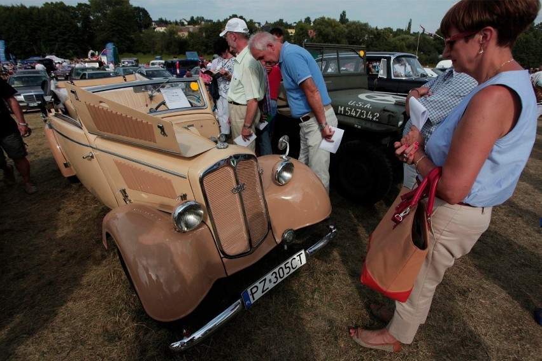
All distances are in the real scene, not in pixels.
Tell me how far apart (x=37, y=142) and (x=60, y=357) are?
6695 mm

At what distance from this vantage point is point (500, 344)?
1962 millimetres

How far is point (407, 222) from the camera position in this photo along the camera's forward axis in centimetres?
128

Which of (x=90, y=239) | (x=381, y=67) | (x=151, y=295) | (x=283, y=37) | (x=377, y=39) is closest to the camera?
(x=151, y=295)

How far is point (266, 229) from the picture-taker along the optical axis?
2190 mm

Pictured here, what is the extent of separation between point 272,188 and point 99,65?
21.1 m

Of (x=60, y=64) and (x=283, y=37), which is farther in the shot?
(x=60, y=64)

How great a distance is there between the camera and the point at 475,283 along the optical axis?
2503 millimetres

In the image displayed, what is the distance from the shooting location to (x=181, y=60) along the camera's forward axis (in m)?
20.6

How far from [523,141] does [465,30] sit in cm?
50

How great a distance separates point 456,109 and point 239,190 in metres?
1.33

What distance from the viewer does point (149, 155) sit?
2167 mm

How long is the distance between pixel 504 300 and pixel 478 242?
84 centimetres

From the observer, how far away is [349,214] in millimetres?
3529

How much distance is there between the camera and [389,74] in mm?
6656

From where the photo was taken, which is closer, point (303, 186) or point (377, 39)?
point (303, 186)

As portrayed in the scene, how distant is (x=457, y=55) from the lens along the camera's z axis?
3.77ft

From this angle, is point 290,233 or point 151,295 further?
point 290,233

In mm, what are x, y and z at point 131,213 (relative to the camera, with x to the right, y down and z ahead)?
(-981, 233, 1935)

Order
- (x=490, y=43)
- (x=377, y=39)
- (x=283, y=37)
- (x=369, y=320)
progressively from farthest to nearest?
1. (x=377, y=39)
2. (x=283, y=37)
3. (x=369, y=320)
4. (x=490, y=43)

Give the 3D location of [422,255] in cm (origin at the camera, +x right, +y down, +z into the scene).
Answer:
(68, 34, 124)

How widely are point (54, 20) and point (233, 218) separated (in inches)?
2990

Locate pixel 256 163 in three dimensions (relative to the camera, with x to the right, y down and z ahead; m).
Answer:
(-0.10, -0.12, 2.06)
